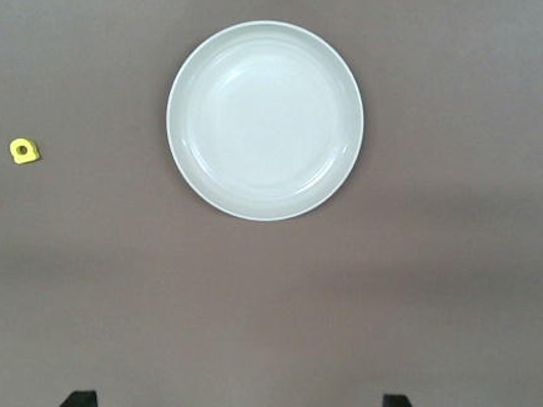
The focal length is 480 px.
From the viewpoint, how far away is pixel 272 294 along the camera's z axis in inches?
22.36

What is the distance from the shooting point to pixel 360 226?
0.55 metres

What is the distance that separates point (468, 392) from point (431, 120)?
13.88 inches

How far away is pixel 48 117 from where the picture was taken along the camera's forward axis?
51.5 centimetres

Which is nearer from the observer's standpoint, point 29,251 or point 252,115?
point 252,115

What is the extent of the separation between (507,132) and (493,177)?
1.96 inches

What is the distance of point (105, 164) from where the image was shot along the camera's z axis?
1.735 feet

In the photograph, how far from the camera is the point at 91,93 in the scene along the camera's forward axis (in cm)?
50.9

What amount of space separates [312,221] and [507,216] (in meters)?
0.22

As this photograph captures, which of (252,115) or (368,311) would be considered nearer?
(252,115)

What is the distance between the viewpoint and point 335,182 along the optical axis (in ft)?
1.67

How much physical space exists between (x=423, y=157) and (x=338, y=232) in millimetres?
123

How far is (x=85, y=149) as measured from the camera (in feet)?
1.72

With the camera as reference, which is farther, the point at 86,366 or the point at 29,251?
the point at 86,366

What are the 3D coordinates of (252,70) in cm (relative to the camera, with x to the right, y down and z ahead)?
(-1.9, -13.4, 49.7)

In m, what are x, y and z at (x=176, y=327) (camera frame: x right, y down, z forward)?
(-0.115, 0.151, 0.581)

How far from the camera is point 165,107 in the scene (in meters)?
0.51

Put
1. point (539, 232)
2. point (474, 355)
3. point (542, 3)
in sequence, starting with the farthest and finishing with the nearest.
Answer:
point (474, 355), point (539, 232), point (542, 3)

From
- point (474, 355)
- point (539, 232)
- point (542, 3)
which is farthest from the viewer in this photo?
point (474, 355)

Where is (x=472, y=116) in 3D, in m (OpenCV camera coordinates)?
(0.213, -0.092, 0.513)

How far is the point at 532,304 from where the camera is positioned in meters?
0.57

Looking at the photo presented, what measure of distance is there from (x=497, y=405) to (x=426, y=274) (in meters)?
0.22
